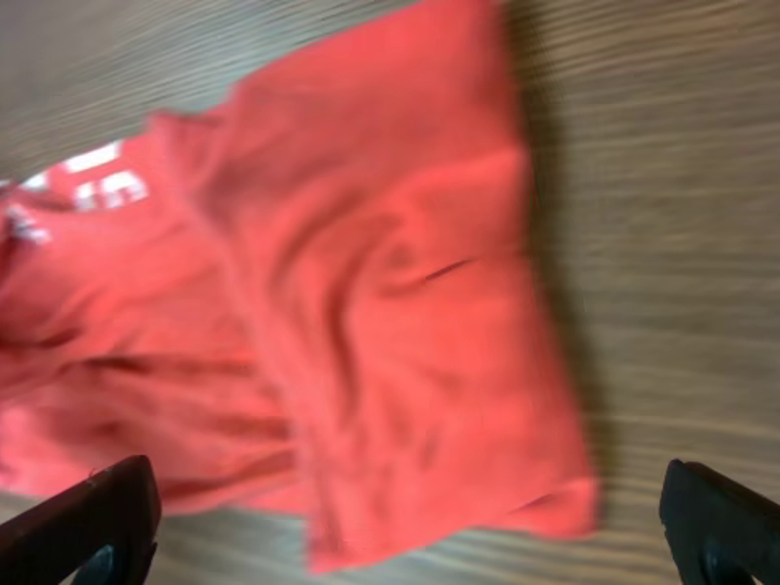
Input: Verify: TCP axis passes within 5 centimeters of the red fabric located at (239,307). Write 1 for yes and 0 for no.
Output: 0
Input: Camera distance of the red fabric located at (239,307)? Answer in a sentence.
Output: The camera is 23.9 centimeters from the red fabric located at (239,307).
